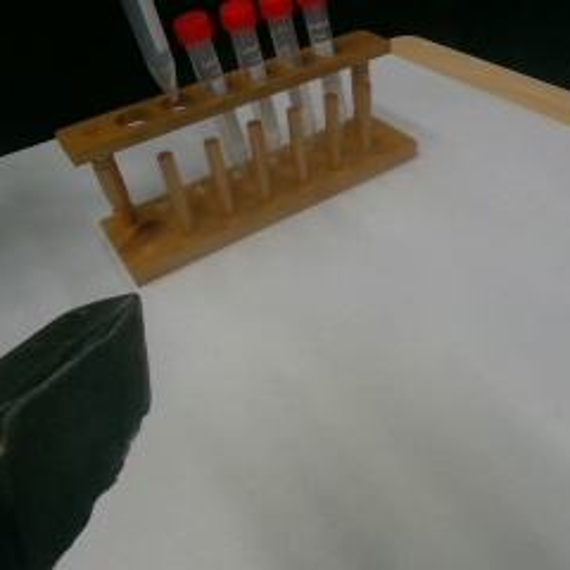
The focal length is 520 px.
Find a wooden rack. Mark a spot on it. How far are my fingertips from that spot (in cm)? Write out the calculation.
Where the fingertips would meet: pixel (386, 324), depth ≈ 11.2 cm
Wooden rack: pixel (162, 231), depth ≈ 35.1 cm
Ahead = object depth − fingertip depth = 35.1 − 11.2 = 23.9 cm
Right of the fingertips ≈ -13.3 cm
Down from the fingertips ≈ -4.6 cm
Straight-line distance = √(ahead² + right² + down²) = √(23.9² + (-13.3)² + (-4.6)²) = 27.7 cm
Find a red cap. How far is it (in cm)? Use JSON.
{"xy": [193, 29], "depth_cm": 29.8}
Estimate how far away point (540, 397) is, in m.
0.260
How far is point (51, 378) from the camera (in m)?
0.061
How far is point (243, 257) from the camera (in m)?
0.348
